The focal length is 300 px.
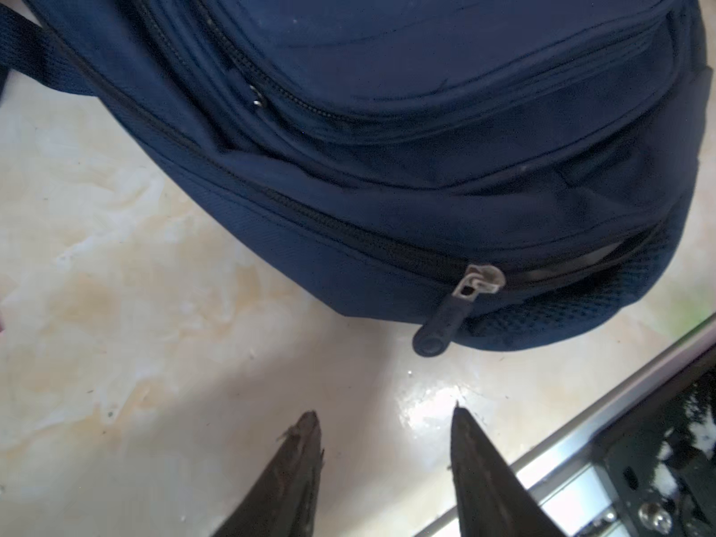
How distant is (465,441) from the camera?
8.3 cm

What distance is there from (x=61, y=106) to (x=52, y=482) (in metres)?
0.168

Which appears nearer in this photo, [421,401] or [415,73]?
[415,73]

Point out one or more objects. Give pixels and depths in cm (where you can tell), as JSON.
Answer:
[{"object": "main zipper", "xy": [321, 223], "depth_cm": 11.7}, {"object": "metal slider", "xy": [484, 279]}]

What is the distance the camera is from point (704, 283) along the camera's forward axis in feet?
0.578

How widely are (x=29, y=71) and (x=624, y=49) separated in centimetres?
29.2

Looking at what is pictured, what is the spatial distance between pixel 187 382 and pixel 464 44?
181mm

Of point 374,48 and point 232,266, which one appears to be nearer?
point 374,48

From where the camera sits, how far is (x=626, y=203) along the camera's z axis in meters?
0.129

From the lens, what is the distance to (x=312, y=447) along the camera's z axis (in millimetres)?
90

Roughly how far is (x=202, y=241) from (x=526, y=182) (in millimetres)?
161

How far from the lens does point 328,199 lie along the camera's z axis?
0.371 feet

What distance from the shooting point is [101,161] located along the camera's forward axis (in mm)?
164

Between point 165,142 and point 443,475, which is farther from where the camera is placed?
point 443,475

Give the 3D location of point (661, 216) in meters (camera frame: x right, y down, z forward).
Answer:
(0.139, -0.022, 0.127)

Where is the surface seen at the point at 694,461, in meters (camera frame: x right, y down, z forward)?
(0.184, 0.098, 0.152)

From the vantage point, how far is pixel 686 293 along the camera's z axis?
0.571 ft

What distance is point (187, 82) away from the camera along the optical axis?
11.1 centimetres
